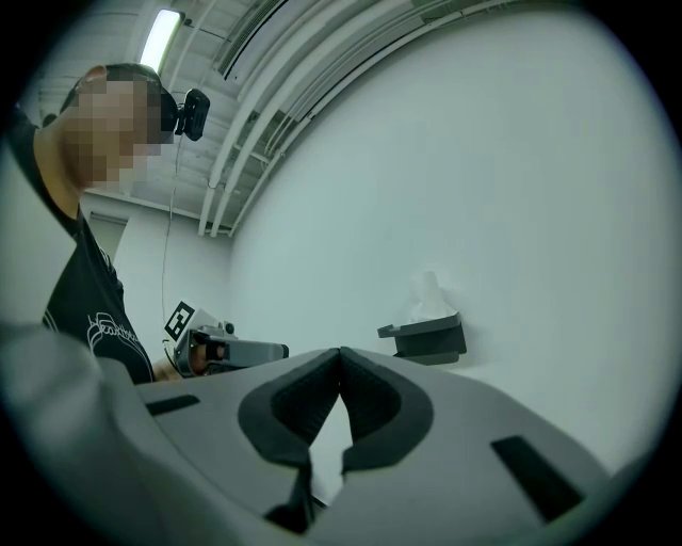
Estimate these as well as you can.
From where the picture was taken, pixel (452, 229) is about 341mm away.
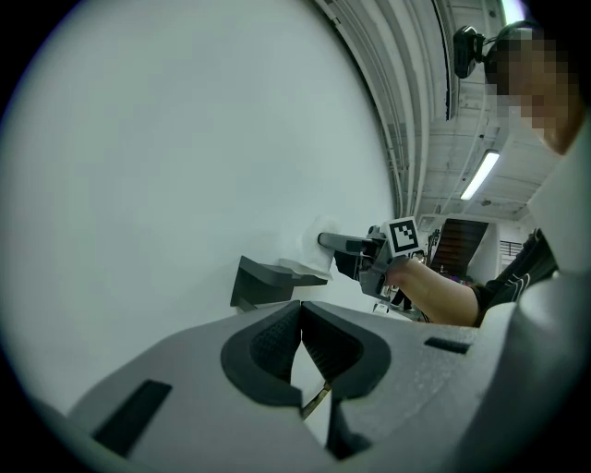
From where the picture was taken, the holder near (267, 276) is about 182mm away.
